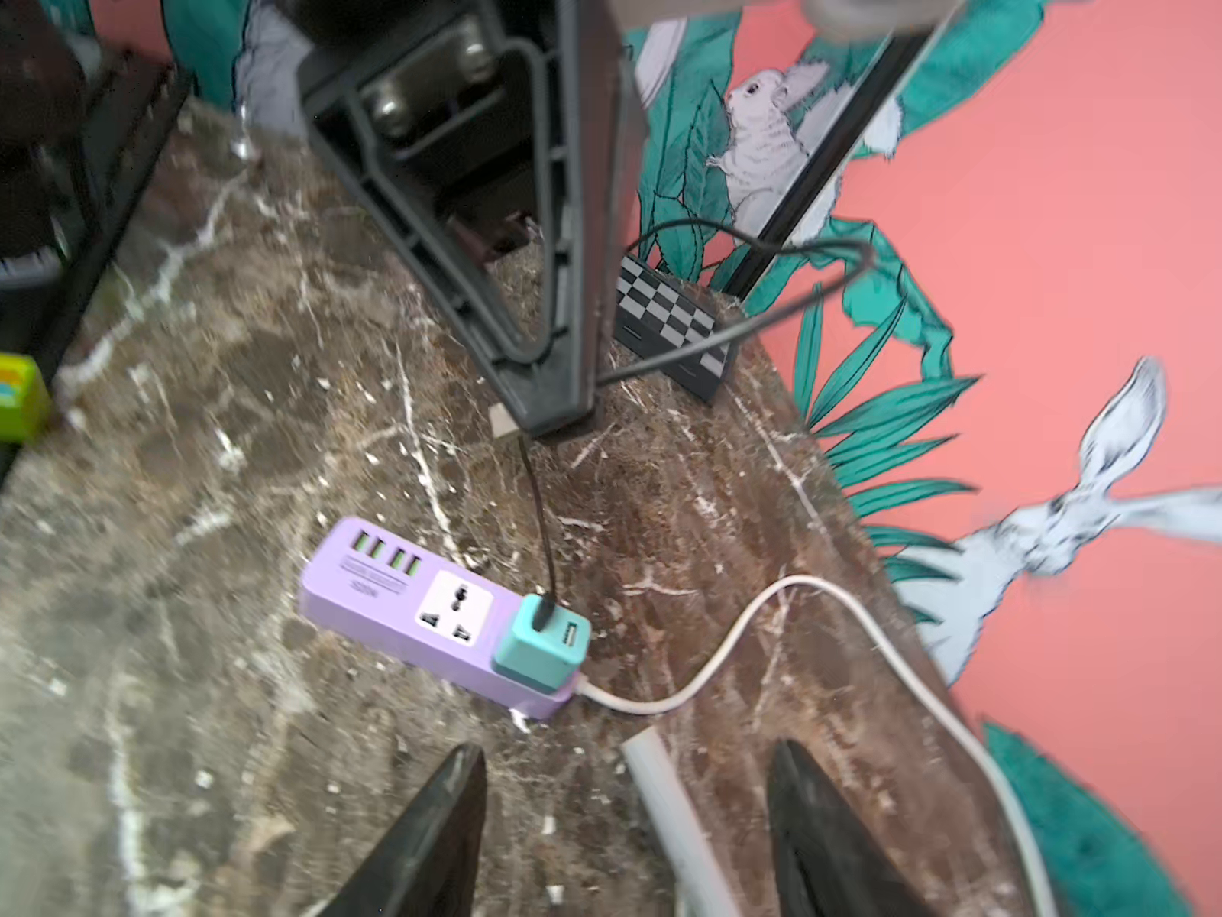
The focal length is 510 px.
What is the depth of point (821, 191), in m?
0.75
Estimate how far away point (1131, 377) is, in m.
0.46
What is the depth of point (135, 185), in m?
0.40
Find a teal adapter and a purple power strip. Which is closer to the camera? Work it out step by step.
Teal adapter: pixel (542, 643), depth ≈ 25.6 cm
Purple power strip: pixel (405, 594), depth ≈ 28.3 cm
Compare the depths: 25.6 < 28.3
Closer: teal adapter
